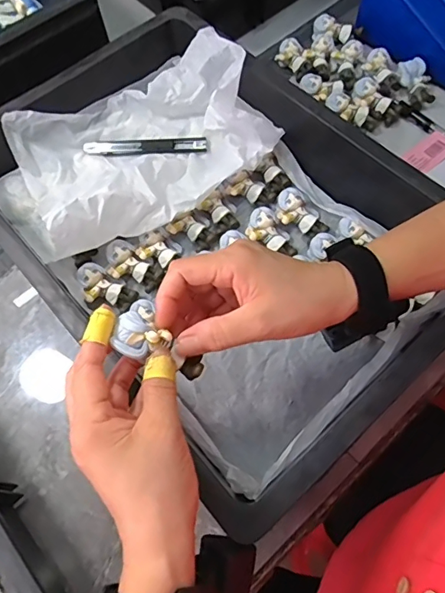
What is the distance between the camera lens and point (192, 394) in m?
0.412

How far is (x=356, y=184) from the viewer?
0.465 m

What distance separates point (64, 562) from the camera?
1.205 feet

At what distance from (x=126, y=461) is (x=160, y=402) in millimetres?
38

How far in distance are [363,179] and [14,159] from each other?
0.351m

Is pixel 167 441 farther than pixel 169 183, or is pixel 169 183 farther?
pixel 169 183

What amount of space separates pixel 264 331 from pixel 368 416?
9.8cm

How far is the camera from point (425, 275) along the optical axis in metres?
0.307

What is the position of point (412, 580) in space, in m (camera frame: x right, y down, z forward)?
(0.111, 0.165, 0.269)

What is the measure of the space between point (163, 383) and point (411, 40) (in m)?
0.470

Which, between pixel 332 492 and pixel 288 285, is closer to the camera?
pixel 288 285

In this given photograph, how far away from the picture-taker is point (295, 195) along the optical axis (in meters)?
0.463

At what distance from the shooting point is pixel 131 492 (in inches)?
9.52

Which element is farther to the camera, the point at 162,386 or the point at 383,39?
the point at 383,39

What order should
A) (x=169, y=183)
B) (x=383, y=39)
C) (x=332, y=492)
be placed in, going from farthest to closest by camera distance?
1. (x=383, y=39)
2. (x=169, y=183)
3. (x=332, y=492)

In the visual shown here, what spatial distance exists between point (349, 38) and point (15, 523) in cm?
61.1

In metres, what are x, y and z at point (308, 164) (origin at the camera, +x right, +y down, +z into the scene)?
(0.090, -0.139, 0.487)

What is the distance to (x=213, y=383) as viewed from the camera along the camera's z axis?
41.6 centimetres

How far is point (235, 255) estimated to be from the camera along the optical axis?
291 millimetres

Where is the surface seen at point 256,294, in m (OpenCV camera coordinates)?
(0.021, -0.001, 0.288)

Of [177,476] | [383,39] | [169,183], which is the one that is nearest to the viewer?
[177,476]

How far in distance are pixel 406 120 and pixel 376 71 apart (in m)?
0.072

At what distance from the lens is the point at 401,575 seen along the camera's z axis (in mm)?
281
